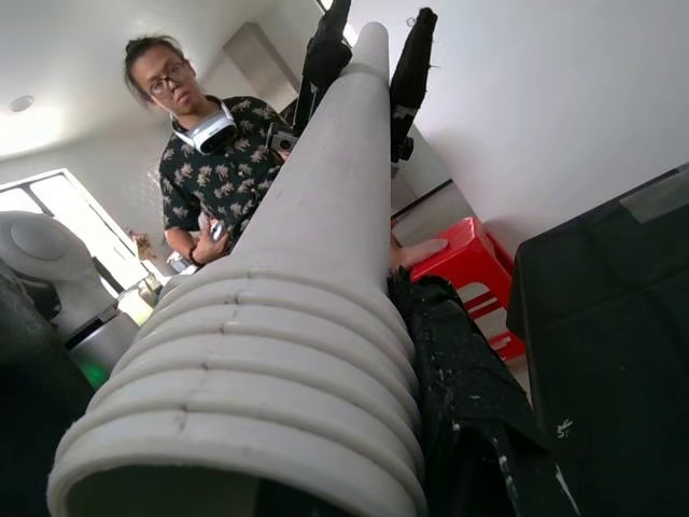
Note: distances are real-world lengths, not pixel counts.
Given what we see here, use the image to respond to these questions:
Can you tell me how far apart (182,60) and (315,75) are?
3.020 feet

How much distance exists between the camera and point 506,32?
946 millimetres

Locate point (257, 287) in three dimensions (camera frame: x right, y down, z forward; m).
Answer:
(-0.014, 0.005, 0.072)

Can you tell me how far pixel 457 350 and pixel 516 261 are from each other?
1.623ft

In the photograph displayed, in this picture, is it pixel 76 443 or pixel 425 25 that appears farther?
pixel 425 25

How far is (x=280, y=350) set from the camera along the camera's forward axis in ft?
0.237

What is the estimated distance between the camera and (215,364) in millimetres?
70

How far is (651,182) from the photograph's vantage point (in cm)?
49.3

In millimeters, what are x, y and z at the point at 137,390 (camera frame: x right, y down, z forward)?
(-32, 21, 67)

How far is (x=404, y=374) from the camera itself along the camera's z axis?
0.070 metres

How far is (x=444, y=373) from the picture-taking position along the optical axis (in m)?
0.067

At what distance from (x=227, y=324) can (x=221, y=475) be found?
0.113ft

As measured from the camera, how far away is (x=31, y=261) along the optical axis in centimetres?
31.8

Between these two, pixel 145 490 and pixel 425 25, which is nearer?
pixel 145 490

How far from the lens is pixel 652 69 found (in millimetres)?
844

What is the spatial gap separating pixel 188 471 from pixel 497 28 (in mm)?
1087

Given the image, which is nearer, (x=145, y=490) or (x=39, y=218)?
(x=145, y=490)

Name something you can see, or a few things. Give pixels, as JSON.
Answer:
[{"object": "person", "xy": [206, 162]}]
